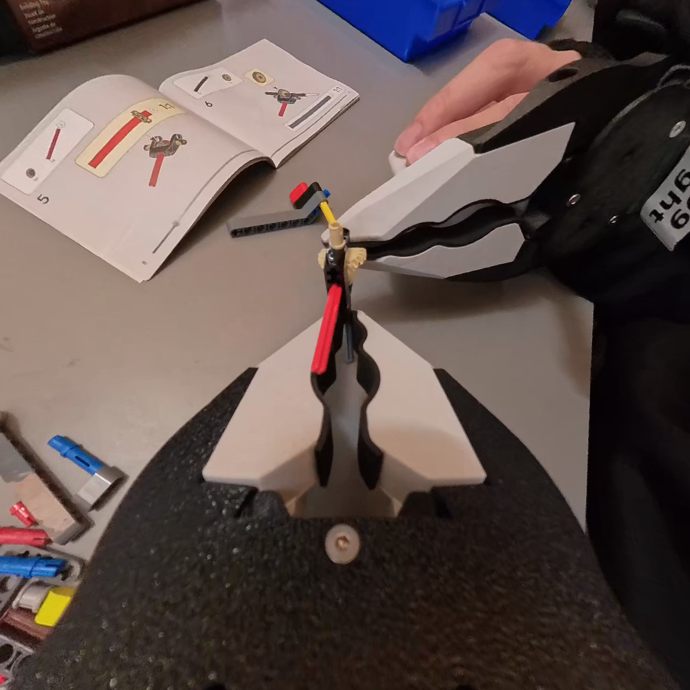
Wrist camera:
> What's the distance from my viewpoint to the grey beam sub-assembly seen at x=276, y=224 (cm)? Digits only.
18.9
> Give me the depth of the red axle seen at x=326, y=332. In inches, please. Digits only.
4.1
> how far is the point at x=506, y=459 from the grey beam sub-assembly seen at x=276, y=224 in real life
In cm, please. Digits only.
18.1
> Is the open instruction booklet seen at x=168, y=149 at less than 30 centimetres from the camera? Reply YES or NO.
YES
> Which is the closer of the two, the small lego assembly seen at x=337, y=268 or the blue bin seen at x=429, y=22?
small lego assembly
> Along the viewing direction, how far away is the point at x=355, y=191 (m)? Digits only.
0.227
